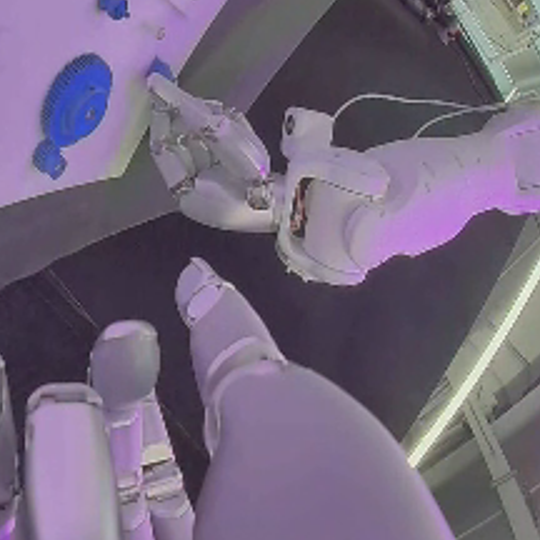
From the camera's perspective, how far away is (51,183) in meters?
0.267

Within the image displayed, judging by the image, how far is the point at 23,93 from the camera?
0.575 ft

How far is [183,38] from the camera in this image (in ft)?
1.035

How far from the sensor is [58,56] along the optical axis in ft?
0.609

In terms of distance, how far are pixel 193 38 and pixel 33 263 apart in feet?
0.848

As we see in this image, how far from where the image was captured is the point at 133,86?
11.66 inches

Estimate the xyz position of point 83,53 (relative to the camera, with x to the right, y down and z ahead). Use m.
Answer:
(-0.121, -0.131, 0.207)

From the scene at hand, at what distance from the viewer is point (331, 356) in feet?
3.918

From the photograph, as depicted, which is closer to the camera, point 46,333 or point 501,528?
point 46,333

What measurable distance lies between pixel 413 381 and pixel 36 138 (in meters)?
1.380

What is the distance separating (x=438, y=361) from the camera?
1.315 metres

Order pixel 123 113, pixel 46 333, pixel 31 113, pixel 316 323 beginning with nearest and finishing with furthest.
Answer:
pixel 31 113 → pixel 123 113 → pixel 46 333 → pixel 316 323

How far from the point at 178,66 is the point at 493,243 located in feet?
4.902

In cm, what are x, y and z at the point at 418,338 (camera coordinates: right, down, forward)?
(59.4, 19.0, 128.3)

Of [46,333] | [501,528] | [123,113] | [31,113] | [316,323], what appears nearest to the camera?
[31,113]

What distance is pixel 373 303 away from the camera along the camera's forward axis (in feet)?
4.032

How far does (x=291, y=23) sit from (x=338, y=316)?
32.49 inches

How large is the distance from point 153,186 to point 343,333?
0.852 m

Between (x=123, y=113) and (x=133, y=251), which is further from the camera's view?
(x=133, y=251)

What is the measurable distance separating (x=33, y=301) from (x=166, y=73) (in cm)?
76.3

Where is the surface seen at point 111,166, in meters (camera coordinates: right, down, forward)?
(-0.174, -0.103, 0.361)

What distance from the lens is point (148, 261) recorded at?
97.3 cm

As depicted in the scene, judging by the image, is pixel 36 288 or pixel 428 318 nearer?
pixel 36 288
